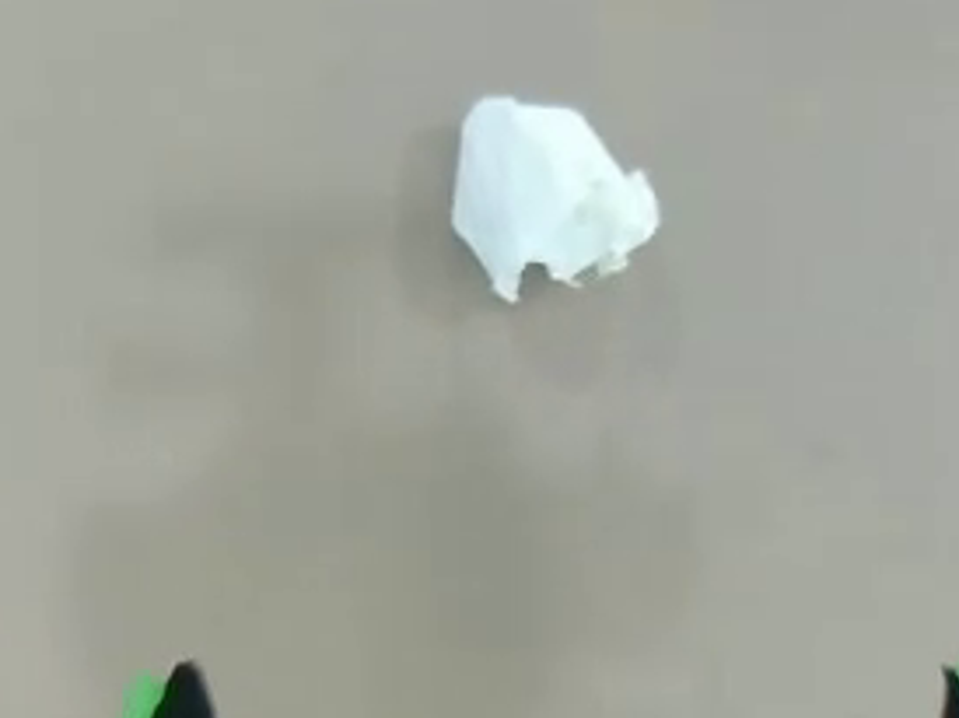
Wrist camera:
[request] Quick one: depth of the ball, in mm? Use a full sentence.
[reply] The picture puts the ball at a depth of 300 millimeters.
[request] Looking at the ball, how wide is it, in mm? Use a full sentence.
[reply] For the ball, the width is 55 millimeters.
